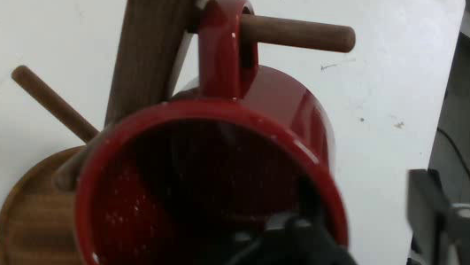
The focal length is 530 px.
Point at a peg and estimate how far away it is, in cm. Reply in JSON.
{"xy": [296, 32], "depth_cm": 19.2}
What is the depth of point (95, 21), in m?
0.49
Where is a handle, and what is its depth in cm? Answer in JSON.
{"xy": [227, 45], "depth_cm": 18.3}
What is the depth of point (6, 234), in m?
0.37
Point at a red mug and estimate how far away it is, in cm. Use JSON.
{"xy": [207, 192], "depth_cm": 25.3}
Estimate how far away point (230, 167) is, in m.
0.25
